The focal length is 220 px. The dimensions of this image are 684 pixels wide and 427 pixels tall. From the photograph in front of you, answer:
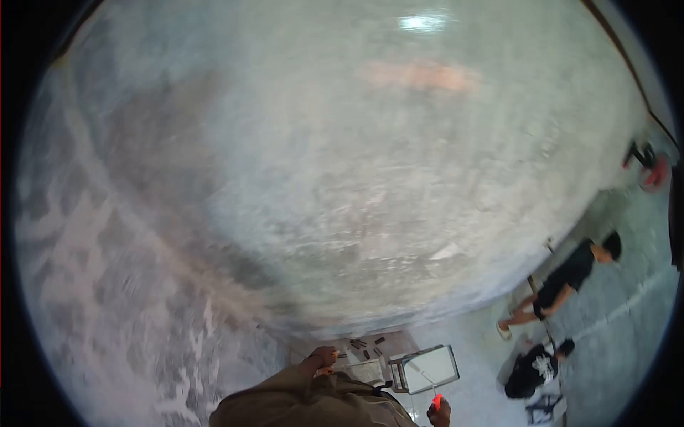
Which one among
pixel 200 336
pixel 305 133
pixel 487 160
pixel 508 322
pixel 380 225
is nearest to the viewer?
pixel 305 133

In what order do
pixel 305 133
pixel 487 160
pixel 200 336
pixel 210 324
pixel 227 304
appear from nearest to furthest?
1. pixel 305 133
2. pixel 487 160
3. pixel 200 336
4. pixel 210 324
5. pixel 227 304

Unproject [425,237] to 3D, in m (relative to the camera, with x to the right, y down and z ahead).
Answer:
(0.251, 0.077, 0.710)

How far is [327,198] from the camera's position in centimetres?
52.7

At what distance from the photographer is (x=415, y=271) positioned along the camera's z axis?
2.942 feet

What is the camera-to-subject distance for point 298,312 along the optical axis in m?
1.168

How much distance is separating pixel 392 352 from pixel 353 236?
177.6 centimetres

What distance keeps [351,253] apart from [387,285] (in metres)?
0.344

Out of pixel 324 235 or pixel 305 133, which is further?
pixel 324 235

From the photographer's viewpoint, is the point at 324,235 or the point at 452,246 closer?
the point at 324,235

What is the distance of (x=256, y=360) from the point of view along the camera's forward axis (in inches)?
44.82

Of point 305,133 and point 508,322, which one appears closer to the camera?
point 305,133

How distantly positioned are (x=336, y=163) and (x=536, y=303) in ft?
7.833

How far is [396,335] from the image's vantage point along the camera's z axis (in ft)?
6.170

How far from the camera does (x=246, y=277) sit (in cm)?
78.1

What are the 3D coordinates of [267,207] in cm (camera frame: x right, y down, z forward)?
(-21.0, -1.8, 52.8)

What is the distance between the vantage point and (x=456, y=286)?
3.966ft

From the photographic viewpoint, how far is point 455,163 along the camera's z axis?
48.9 centimetres

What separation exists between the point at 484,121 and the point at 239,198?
0.603 m

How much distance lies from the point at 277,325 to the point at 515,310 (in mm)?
2366

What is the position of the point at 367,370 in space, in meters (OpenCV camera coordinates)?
(0.105, 0.986, 1.134)

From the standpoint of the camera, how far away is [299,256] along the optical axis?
70.4 centimetres

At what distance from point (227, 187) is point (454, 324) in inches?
97.29
